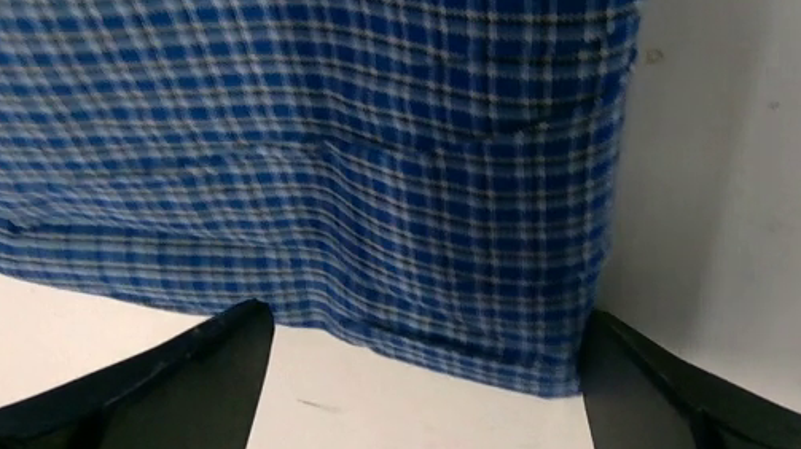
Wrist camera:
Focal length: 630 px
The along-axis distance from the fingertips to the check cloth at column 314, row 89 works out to 2 cm.
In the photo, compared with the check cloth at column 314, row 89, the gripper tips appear lower.
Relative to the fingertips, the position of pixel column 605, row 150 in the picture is higher.
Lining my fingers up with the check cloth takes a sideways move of 2 cm left.
